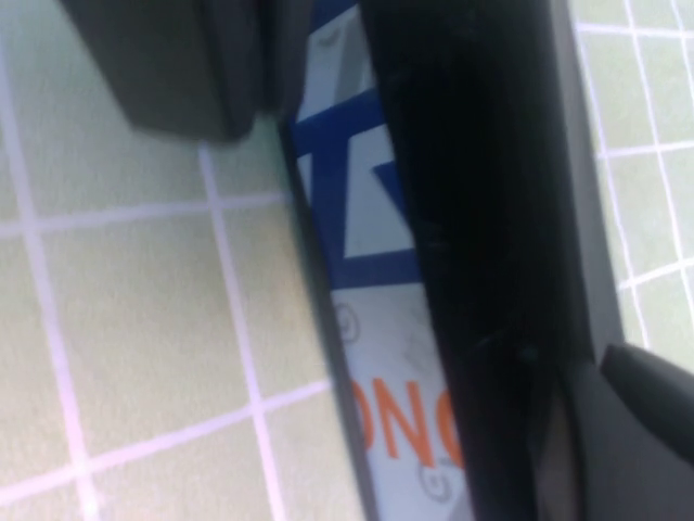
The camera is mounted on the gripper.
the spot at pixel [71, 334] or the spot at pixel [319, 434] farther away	the spot at pixel [319, 434]
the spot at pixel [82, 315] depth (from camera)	13.5 cm
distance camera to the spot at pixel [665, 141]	27.4 cm
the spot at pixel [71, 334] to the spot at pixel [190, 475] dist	3.9 cm
